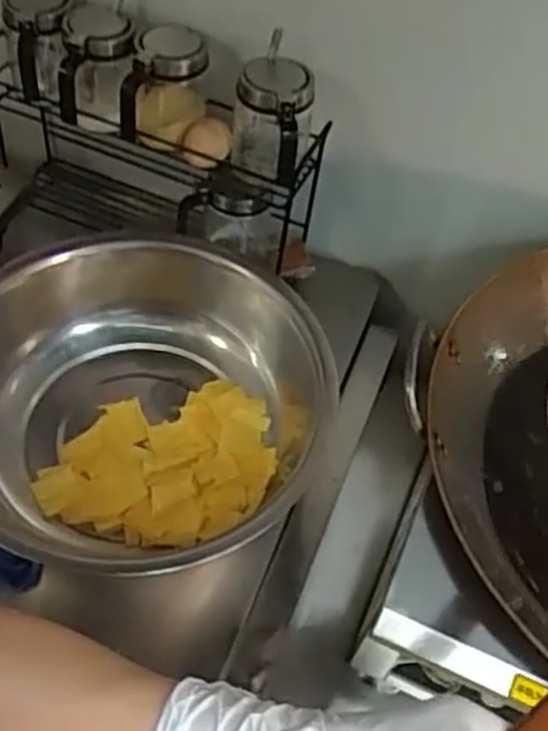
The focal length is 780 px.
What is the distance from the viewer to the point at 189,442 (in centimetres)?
75.7

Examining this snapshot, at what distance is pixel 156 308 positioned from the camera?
2.590 feet

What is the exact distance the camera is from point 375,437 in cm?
91.5

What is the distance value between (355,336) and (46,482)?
36.8cm

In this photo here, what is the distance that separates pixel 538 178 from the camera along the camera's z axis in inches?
30.48

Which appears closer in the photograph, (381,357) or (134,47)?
(134,47)

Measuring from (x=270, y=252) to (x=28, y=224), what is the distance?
0.31 meters

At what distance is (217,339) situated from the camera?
802 mm

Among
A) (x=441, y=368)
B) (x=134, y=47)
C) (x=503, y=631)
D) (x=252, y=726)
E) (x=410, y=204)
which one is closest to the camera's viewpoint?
(x=252, y=726)

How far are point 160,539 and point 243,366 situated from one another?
0.647ft

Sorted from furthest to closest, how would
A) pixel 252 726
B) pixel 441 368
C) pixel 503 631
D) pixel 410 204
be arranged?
pixel 410 204 → pixel 441 368 → pixel 503 631 → pixel 252 726

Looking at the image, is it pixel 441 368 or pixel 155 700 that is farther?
pixel 441 368

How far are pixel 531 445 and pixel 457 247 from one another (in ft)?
0.95

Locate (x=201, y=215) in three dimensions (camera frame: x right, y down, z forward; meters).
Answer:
(-0.089, -0.186, 0.964)

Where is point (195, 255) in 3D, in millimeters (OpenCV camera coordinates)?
(-80, -113, 800)

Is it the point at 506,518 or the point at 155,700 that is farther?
the point at 506,518

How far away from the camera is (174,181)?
0.94m

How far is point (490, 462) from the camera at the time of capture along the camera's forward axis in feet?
2.27

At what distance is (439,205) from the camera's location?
84.8cm

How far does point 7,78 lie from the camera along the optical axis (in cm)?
81.6

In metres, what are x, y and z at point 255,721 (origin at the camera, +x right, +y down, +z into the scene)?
(-0.008, 0.150, 0.330)

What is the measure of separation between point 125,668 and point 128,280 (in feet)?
1.65

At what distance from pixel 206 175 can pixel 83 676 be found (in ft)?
1.84
